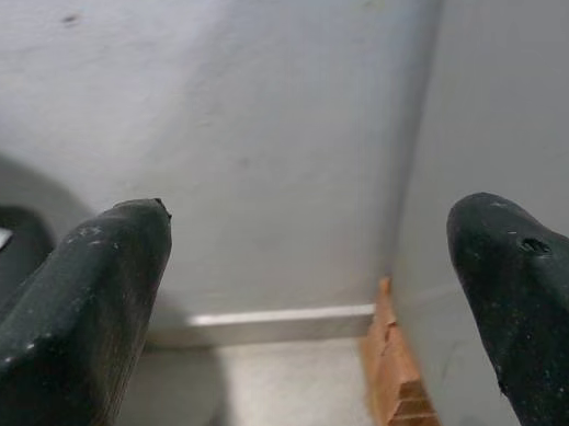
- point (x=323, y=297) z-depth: 87.3 cm
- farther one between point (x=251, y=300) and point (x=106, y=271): point (x=251, y=300)
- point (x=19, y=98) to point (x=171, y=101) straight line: 19.0 cm
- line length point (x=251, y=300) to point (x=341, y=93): 44.8 cm
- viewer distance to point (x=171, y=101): 58.1 cm
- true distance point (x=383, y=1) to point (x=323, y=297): 54.8 cm
